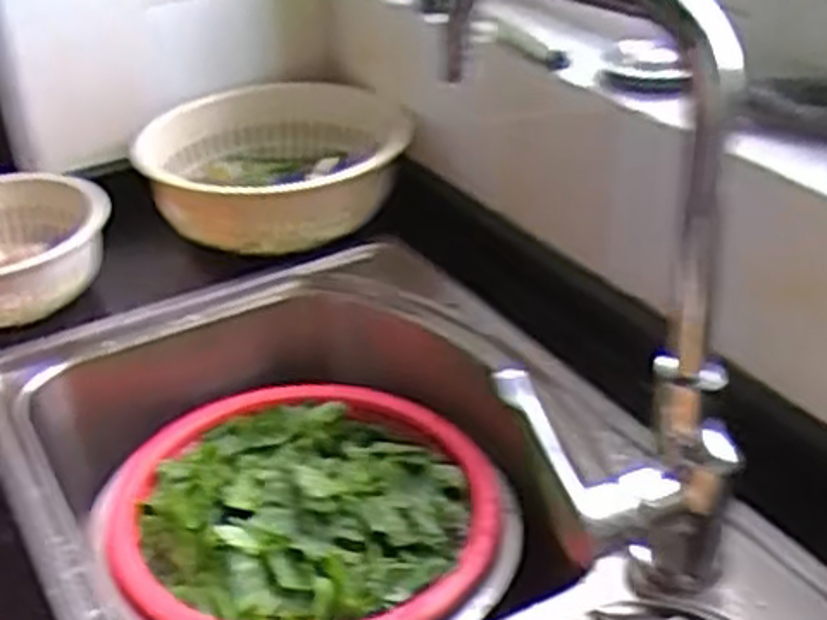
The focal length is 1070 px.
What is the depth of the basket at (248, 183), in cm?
115.3
